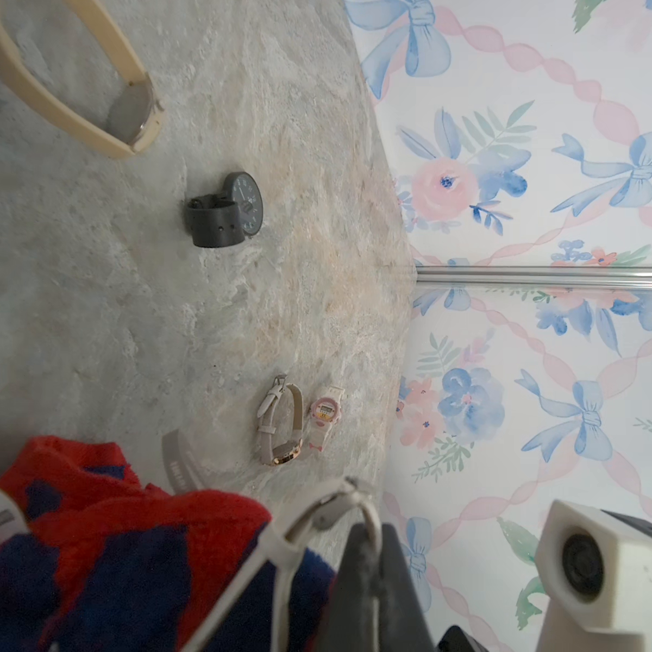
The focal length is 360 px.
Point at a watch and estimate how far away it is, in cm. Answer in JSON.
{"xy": [325, 413], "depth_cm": 37.8}
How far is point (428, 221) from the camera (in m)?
0.717
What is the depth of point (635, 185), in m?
0.573
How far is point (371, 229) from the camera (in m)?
0.529
